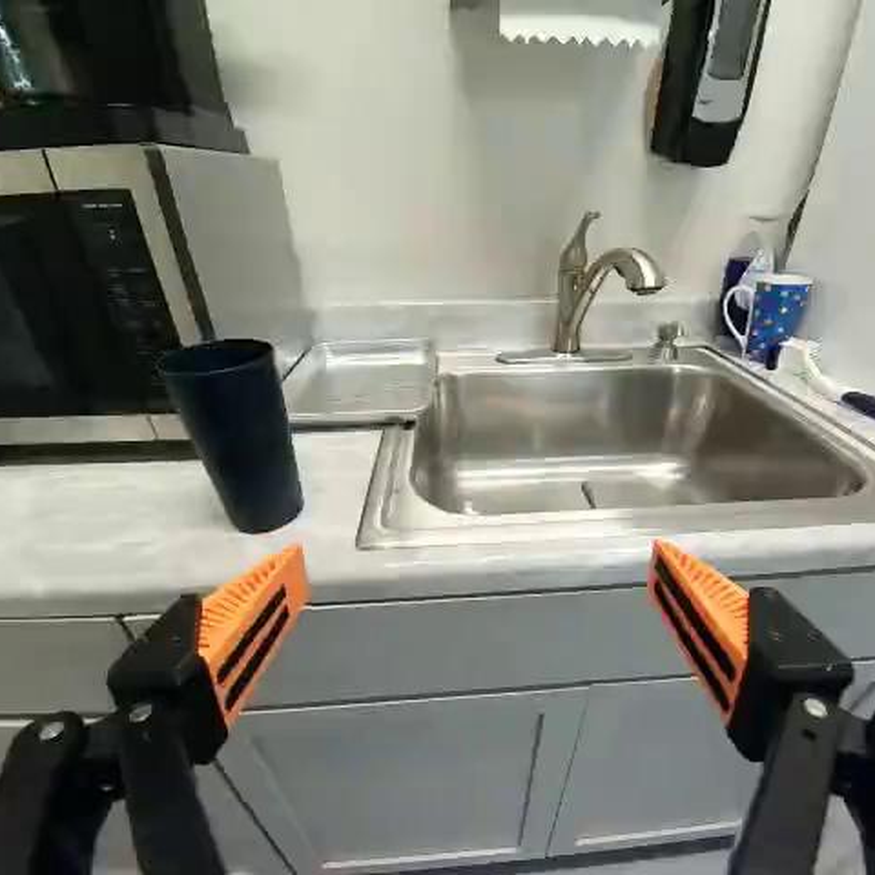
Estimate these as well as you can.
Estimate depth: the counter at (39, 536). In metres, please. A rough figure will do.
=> Roughly 0.41 m
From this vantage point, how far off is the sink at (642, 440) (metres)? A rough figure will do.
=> Roughly 0.85 m
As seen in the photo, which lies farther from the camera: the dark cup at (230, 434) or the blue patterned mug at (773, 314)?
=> The blue patterned mug
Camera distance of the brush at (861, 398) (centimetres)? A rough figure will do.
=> Roughly 62 cm
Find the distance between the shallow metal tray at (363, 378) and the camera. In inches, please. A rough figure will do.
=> Roughly 29 in
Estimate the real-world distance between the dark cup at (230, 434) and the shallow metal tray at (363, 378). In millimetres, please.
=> Roughly 402 mm
